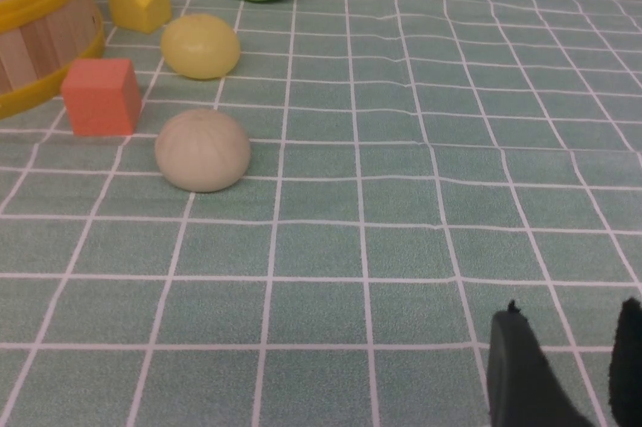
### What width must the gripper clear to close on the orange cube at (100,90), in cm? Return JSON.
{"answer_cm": 4.8}

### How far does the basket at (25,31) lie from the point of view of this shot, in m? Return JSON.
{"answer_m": 0.343}

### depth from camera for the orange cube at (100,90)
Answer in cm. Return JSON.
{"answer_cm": 33.0}

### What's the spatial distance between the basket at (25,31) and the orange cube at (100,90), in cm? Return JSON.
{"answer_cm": 6.8}

